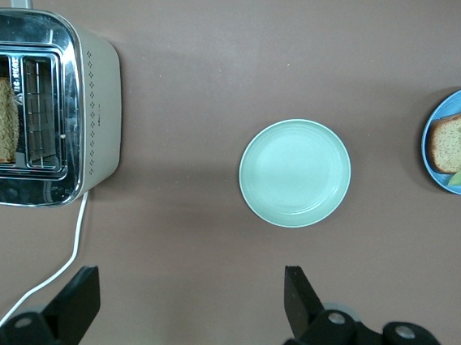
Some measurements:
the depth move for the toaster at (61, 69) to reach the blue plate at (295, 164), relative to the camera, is farther
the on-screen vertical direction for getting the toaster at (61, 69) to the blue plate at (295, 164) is down
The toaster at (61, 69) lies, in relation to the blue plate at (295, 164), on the left side of it in the image.
